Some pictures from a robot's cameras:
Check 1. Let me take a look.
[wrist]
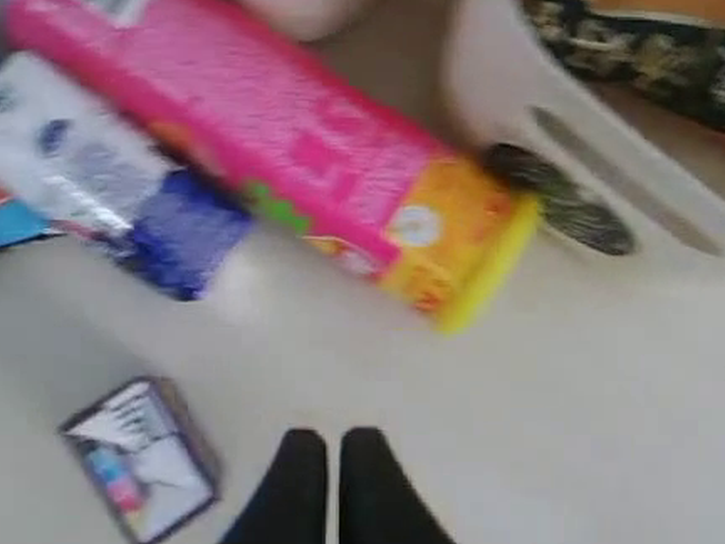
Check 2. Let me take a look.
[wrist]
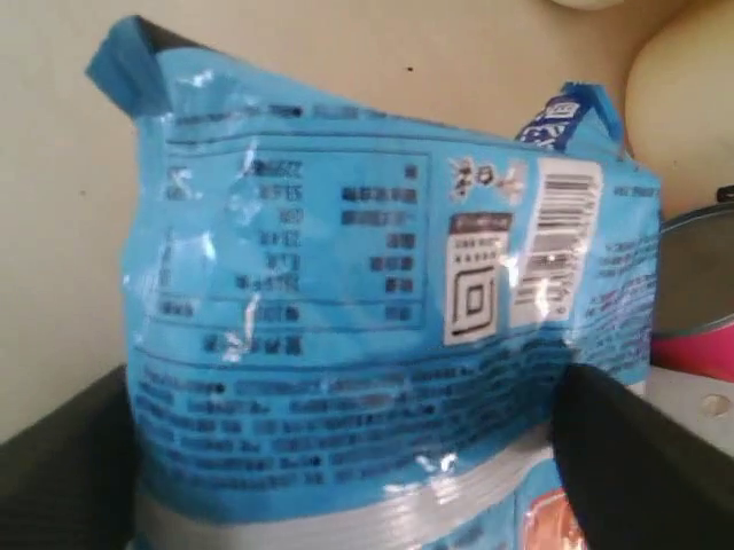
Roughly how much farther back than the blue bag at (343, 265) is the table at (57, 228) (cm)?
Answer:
3.9
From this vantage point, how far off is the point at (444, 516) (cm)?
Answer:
10.0
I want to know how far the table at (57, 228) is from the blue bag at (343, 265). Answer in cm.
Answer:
7.4
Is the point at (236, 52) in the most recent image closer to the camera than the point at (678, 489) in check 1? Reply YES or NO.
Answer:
YES
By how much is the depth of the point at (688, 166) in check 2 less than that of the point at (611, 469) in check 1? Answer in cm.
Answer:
14.9
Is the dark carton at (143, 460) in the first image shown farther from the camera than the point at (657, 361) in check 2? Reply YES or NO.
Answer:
YES
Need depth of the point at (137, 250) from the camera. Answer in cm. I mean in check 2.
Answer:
9.5
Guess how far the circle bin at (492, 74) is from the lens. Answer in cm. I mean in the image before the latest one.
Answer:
28.5
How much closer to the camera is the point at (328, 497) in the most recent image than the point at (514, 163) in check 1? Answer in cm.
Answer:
24.4
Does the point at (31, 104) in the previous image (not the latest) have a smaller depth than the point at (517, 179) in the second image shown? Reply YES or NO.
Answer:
NO
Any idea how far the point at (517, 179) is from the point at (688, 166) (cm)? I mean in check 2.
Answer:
16.3
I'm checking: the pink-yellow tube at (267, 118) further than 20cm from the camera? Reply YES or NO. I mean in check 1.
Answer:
YES
